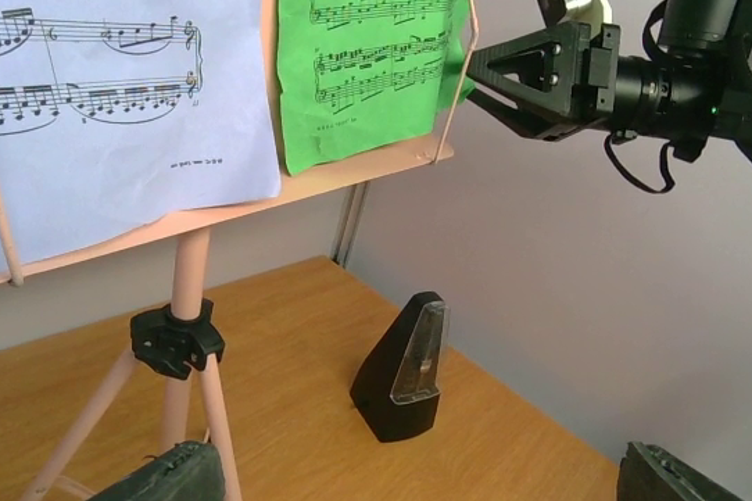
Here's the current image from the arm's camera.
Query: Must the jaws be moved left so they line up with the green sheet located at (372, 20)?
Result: Yes.
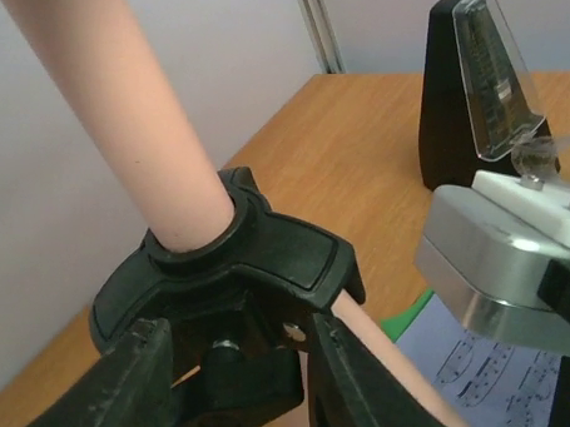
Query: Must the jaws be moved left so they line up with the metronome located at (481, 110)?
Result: No.
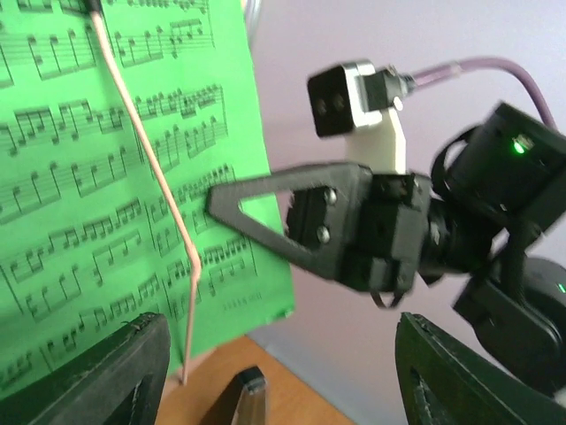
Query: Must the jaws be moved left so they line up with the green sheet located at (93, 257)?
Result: Yes.
